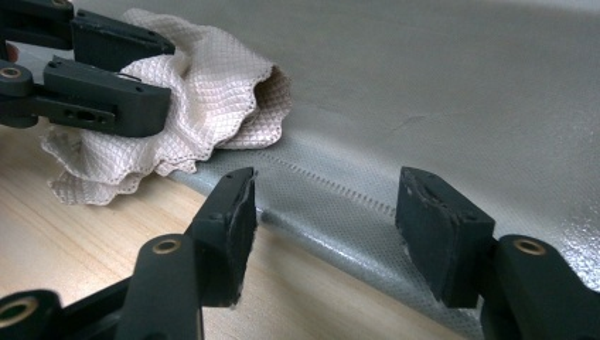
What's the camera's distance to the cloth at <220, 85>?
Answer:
0.12 metres from the camera.
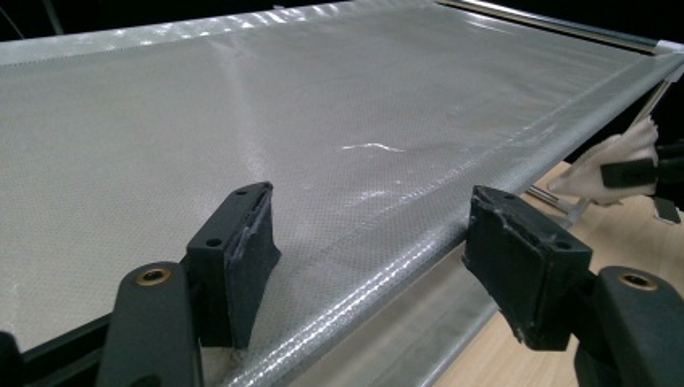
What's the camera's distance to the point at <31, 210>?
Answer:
0.16 metres from the camera.
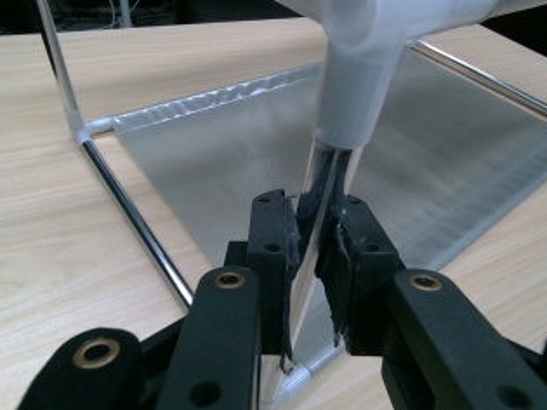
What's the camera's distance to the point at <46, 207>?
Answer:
0.27 metres from the camera.
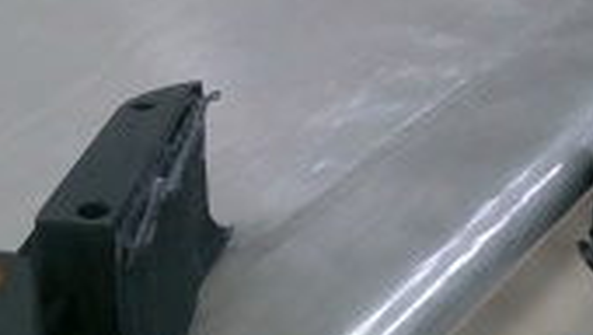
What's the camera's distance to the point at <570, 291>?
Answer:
0.32 metres from the camera.
